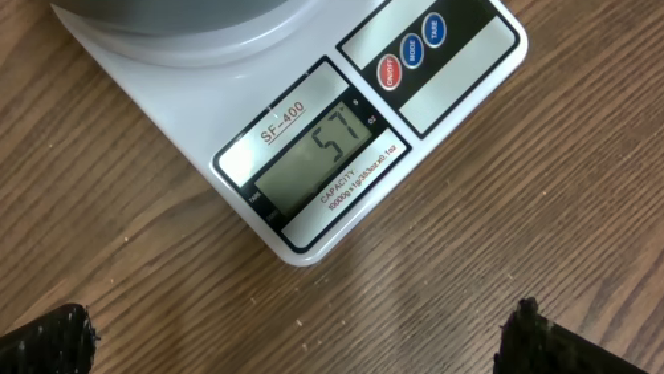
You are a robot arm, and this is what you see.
I need the length of the display seen at x=338, y=134.
A: 9.0 centimeters B: 5.1 centimeters
B
The display seen at x=338, y=134 — how wide is it in reality?
A: 2.0 centimeters B: 20.1 centimeters C: 4.3 centimeters D: 9.2 centimeters
A
